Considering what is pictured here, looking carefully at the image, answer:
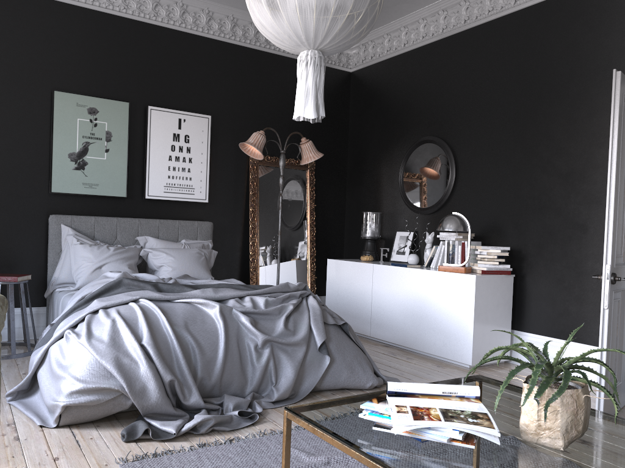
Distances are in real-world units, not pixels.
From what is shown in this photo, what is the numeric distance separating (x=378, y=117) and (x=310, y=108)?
4.40 metres

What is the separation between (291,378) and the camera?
3.87 metres

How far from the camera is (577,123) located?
4.87m

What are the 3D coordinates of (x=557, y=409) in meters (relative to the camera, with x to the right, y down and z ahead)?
(0.77, 0.52, 1.69)

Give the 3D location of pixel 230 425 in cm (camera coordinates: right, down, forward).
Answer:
(-51, 112, 334)

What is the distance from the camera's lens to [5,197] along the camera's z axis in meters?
5.44

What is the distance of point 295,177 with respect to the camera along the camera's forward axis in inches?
285

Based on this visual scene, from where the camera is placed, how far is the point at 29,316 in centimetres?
558

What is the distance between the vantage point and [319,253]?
755 cm

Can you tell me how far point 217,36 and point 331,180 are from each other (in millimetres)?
2398

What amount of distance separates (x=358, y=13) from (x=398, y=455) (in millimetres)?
2223

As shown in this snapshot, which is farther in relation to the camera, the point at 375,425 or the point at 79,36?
the point at 79,36

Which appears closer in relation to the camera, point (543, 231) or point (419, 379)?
point (419, 379)

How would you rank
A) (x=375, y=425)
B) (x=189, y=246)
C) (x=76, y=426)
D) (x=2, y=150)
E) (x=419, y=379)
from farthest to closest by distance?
(x=189, y=246), (x=2, y=150), (x=419, y=379), (x=76, y=426), (x=375, y=425)

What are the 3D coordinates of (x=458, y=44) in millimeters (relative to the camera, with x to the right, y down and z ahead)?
(1636, -2243, 6058)

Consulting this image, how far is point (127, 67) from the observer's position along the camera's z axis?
238 inches

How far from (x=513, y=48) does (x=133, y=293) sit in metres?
4.33

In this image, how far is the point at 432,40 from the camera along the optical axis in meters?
6.36

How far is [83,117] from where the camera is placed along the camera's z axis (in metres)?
5.76

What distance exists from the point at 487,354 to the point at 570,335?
11.1 inches

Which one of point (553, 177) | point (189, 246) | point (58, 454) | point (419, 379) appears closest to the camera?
point (58, 454)

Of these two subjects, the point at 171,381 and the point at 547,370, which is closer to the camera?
the point at 547,370

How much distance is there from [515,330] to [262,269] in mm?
3107
